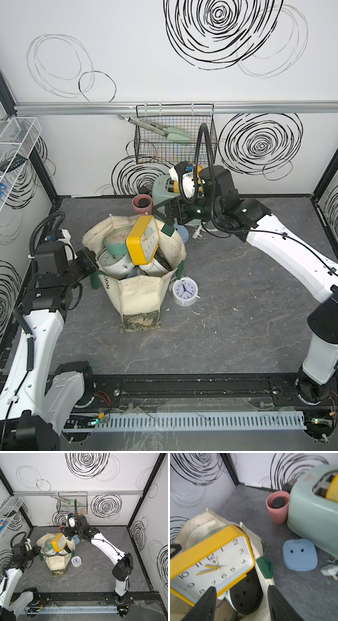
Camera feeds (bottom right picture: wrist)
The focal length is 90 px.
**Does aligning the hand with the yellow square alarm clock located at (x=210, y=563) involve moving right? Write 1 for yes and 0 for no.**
0

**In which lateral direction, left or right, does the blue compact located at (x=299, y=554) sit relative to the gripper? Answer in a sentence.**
Relative to the gripper, the blue compact located at (x=299, y=554) is on the right.

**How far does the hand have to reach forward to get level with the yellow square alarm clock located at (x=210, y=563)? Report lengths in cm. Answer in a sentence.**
The gripper's remaining advance to be level with the yellow square alarm clock located at (x=210, y=563) is 6.0 centimetres.

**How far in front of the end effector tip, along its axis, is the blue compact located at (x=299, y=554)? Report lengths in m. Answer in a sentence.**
Projected onto the approach axis, the distance from the fingertips to the blue compact located at (x=299, y=554) comes to 0.174 metres.

